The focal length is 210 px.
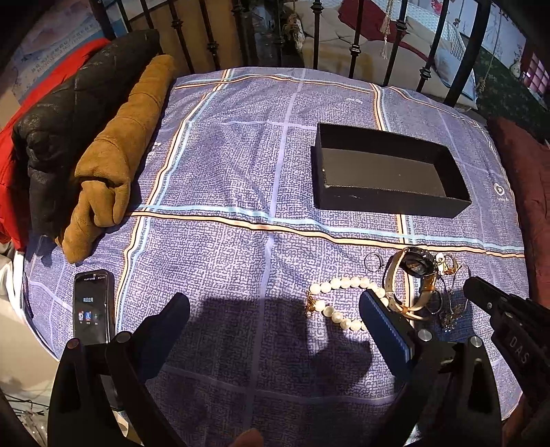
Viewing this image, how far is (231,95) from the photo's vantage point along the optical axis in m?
0.312

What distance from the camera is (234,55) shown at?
0.509 meters

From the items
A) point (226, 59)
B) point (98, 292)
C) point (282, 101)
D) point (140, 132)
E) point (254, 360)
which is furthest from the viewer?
point (226, 59)

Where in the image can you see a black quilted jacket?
(69, 113)

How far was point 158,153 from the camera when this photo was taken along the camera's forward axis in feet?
0.863

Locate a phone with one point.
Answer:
(93,306)

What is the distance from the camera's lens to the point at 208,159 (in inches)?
9.75

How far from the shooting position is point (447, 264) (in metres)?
0.181

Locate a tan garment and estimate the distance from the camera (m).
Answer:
(117, 155), 0.183 m

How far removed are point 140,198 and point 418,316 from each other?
13.58 inches

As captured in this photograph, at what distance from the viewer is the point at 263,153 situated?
0.807ft

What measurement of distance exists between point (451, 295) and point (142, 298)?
0.329 meters

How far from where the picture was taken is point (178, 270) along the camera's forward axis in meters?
0.188

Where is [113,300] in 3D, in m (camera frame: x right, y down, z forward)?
(-0.182, 0.078, 0.177)

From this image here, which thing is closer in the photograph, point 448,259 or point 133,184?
point 448,259

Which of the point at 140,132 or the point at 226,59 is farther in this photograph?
the point at 226,59

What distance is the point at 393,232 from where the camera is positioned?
0.205 m

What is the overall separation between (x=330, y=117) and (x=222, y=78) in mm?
247

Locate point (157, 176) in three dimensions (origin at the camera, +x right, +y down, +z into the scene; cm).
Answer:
(-15.6, -7.3, 24.3)

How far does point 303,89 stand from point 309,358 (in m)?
0.390
